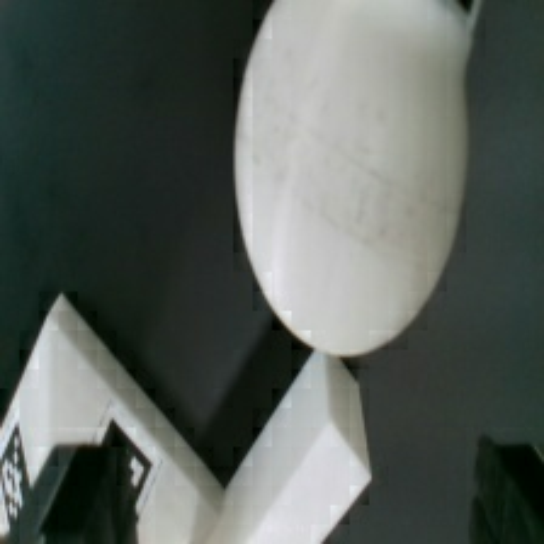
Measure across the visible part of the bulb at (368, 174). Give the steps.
Physical size ≈ 5.2 cm
Edges: (236, 165), (461, 182)
Size in the image = √((461 − 236)² + (182 − 165)²) = 226 px
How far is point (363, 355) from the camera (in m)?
0.159
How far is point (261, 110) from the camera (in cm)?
8.7
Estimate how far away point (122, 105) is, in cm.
13.7
